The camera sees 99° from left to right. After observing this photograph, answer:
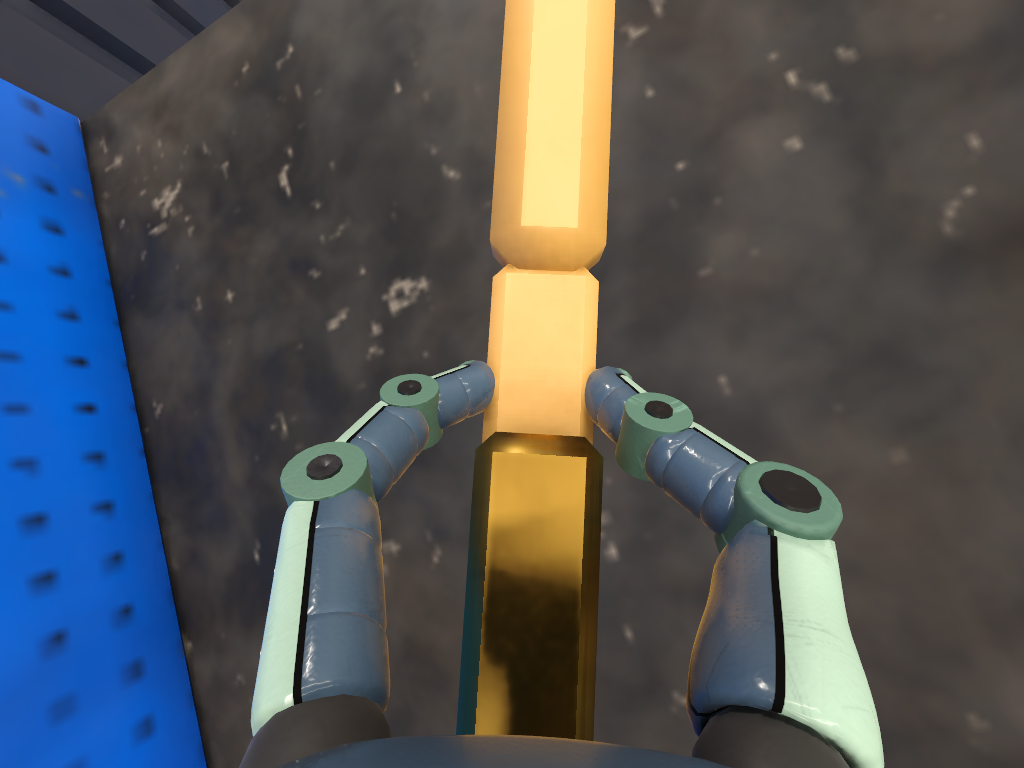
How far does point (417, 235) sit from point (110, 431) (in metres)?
0.227

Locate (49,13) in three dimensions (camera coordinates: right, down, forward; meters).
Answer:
(-0.392, -0.314, 0.371)

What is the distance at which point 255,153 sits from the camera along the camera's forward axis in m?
0.270

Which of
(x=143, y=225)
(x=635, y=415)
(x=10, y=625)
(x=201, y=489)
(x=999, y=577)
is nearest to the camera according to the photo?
(x=635, y=415)

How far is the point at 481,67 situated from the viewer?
0.746ft

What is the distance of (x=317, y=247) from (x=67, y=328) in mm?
165

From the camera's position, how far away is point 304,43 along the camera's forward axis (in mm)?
263

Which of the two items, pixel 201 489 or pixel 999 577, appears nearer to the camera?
pixel 999 577

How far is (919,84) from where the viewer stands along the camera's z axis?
0.562ft

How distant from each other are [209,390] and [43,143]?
0.205 m

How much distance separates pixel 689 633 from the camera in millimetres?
187

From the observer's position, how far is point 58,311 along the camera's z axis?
0.265 metres

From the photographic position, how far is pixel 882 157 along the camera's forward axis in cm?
17.4

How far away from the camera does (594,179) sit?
0.088 meters

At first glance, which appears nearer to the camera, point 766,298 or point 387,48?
point 766,298

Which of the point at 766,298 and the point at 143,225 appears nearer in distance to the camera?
the point at 766,298

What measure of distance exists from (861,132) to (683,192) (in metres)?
0.069

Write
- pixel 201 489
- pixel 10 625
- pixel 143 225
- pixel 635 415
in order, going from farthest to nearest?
pixel 143 225 > pixel 201 489 > pixel 10 625 > pixel 635 415

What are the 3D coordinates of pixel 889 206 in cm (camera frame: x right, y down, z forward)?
(14.9, -7.0, 17.2)

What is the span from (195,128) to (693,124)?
0.306 meters

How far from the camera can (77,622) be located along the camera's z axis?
0.226 m

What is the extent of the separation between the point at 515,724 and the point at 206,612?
0.951 feet

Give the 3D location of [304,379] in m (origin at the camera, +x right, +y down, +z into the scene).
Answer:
(-0.119, -0.003, 0.252)
